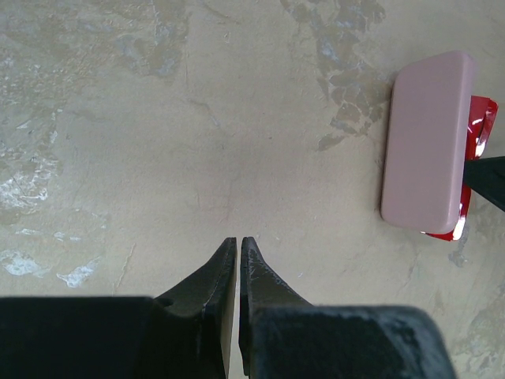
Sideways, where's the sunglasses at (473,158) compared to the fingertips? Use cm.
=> right 21.6 centimeters
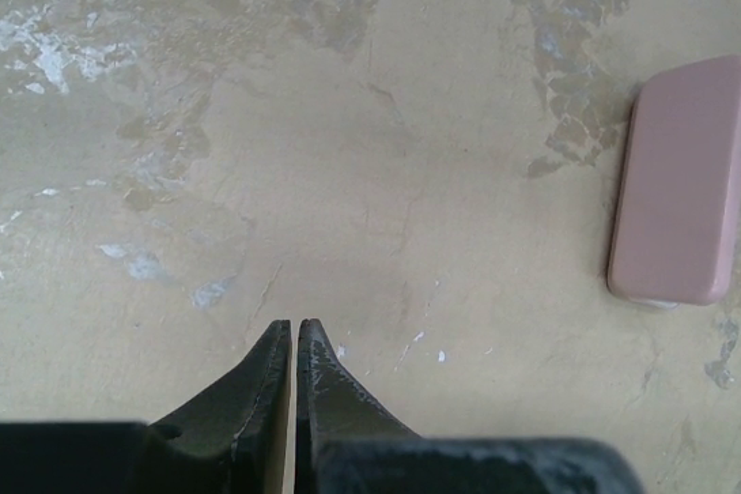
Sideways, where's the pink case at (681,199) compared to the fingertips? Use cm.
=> right 24.2 centimeters
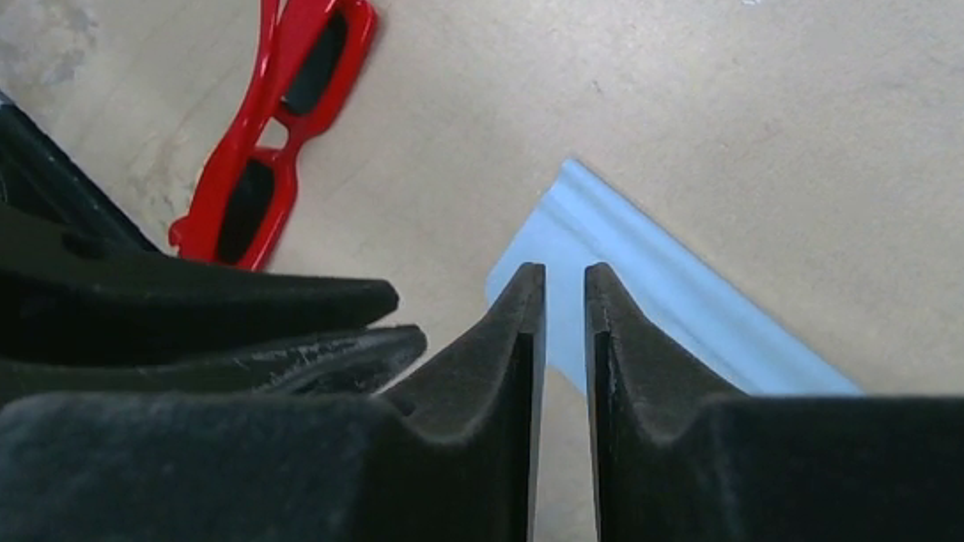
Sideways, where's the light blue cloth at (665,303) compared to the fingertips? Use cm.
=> right 3.5 centimeters
